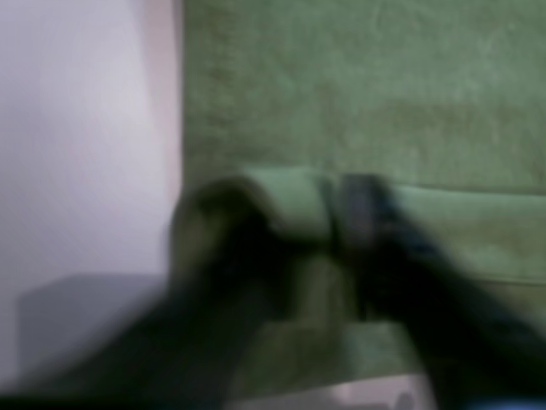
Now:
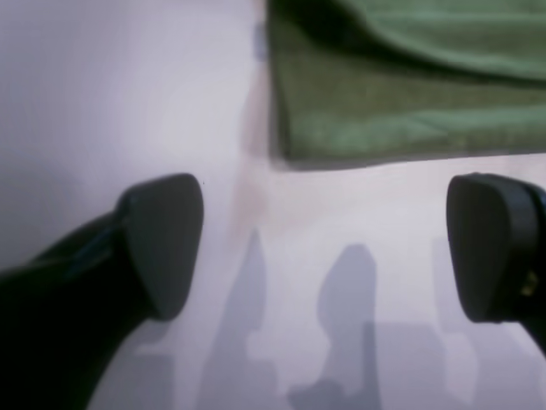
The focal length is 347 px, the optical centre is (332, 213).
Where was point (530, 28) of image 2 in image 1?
[545, 218]
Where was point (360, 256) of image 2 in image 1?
out of view
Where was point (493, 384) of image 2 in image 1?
out of view
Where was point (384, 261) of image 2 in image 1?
out of view
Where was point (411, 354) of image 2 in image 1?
out of view
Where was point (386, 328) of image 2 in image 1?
out of view
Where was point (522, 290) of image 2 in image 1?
on the gripper
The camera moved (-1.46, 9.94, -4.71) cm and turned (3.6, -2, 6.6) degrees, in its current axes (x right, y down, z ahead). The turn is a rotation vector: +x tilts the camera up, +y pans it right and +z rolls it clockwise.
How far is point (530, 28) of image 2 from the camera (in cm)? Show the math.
In image 1: (545, 218)
Lens distortion: small
Without the rotation = (545, 218) rotated by (-3.6, 2, -6.6) degrees = (563, 214)
Parallax in y = 214 - 28 = 186 px
Pixels from centre = 214 - 213 = 1 px
Depth = (focal length * move down - pixels from centre * move ahead) / parallax = (347 * 9.94 - 1 * (-4.71)) / 186 = (3449.18 - (-4.71)) / 186 = 3453.89 / 186 = 18.6 cm
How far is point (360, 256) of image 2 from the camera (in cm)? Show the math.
In image 1: out of view, so can't triangulate
Estimated depth ~ 16.5 cm
